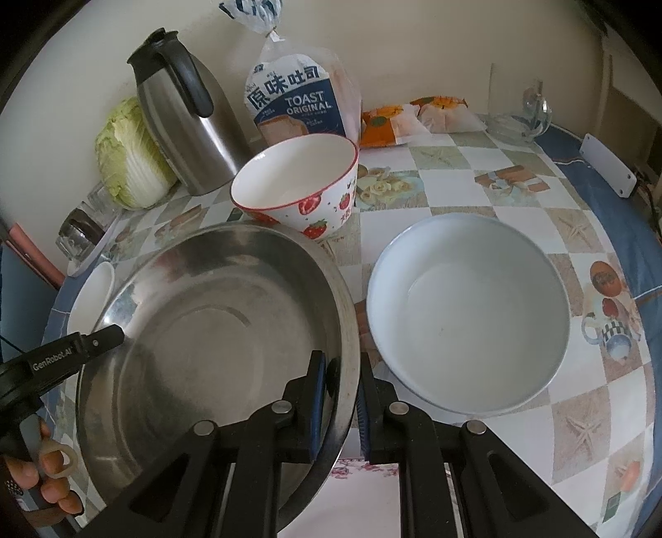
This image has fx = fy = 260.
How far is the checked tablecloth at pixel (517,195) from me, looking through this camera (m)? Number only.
0.206
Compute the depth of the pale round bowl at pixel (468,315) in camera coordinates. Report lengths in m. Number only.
0.141
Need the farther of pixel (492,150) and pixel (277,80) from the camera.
pixel (492,150)
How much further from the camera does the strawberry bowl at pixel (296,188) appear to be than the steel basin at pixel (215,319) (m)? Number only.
0.071
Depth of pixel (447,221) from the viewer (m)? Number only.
0.141
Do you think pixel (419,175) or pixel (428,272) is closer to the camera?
pixel (428,272)
